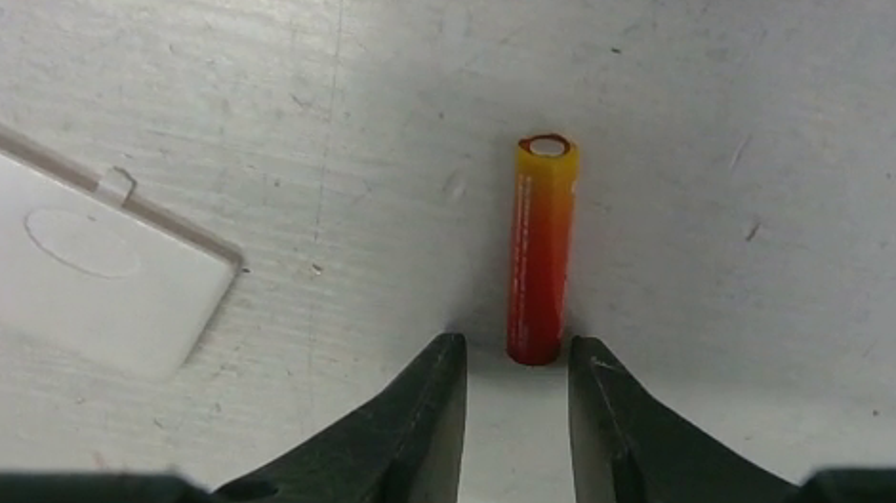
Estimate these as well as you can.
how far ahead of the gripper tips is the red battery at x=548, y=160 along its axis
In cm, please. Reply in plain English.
Looks like 0.8 cm.

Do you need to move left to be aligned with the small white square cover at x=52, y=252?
Yes.

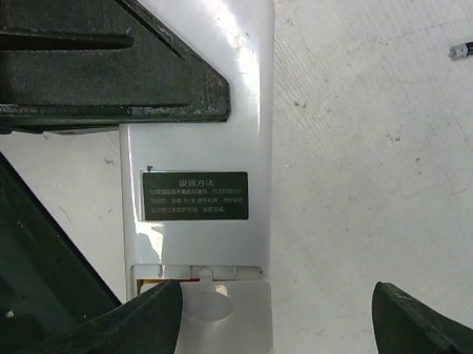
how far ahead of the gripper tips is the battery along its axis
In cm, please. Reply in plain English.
Looks like 22.7 cm.

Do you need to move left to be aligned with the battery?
No.

